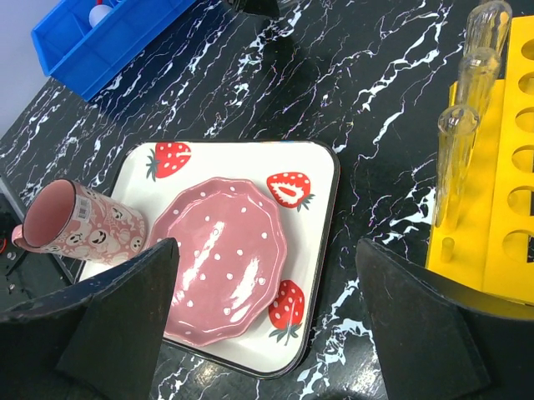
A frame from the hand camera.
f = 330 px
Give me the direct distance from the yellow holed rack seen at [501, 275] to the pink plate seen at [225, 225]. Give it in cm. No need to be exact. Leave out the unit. 28
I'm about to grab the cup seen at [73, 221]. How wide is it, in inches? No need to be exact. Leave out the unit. 3
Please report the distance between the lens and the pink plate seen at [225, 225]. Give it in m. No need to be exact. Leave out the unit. 0.40
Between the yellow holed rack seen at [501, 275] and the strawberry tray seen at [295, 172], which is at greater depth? strawberry tray
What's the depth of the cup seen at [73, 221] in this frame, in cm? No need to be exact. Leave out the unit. 36
